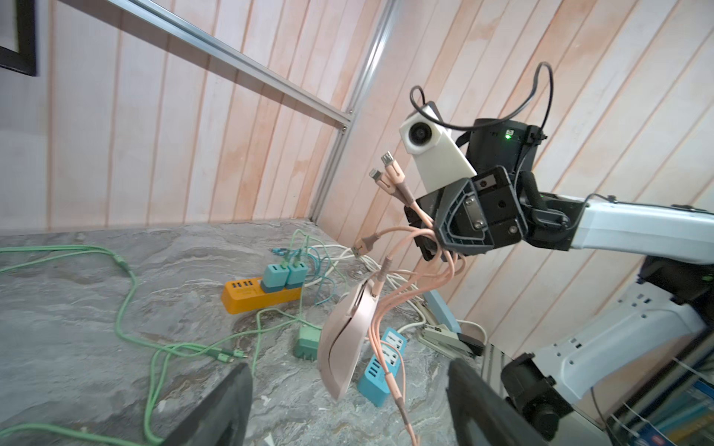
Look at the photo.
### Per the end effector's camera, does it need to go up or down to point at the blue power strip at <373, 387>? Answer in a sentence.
In the wrist camera image, pointing straight at the blue power strip at <373, 387> requires the gripper to move down.

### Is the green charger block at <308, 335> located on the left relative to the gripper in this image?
Yes

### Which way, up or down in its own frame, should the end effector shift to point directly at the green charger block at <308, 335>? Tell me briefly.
It's down.

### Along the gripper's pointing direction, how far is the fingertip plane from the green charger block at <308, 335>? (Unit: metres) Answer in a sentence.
For the fingertips to be even with the green charger block at <308, 335>, the arm must advance 0.238 m.

